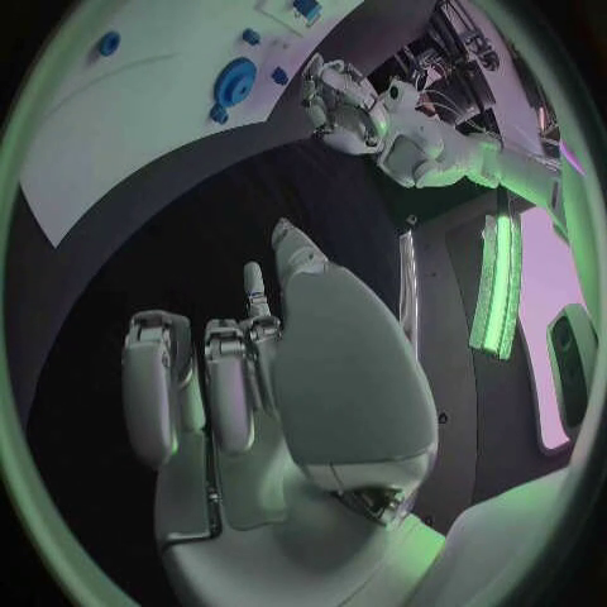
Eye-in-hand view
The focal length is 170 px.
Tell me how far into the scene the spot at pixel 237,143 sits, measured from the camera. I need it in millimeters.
285 millimeters.
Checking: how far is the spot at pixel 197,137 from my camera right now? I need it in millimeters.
It's roughly 173 millimeters from the lens.
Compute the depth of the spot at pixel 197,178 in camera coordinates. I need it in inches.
Somewhere near 10.5 inches.
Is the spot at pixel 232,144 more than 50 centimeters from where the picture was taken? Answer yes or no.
No.
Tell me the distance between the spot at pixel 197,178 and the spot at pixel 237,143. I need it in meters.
roughly 0.101 meters
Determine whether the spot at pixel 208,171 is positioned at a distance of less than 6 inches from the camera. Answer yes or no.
No.
